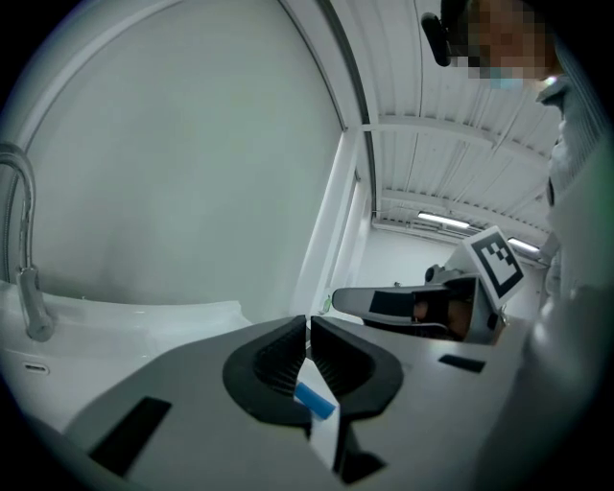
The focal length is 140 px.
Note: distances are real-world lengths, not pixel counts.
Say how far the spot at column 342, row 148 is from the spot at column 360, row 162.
Straight line: 68.7 centimeters.

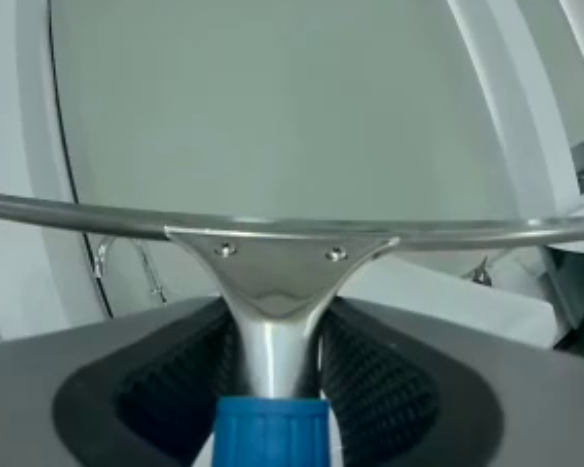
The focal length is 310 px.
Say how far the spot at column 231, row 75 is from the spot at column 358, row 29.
Straight line: 51.0 centimeters.

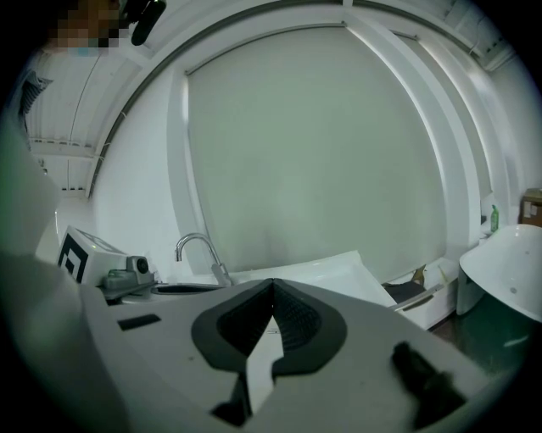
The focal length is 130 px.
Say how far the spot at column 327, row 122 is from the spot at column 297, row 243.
Straight line: 66.7 centimeters.

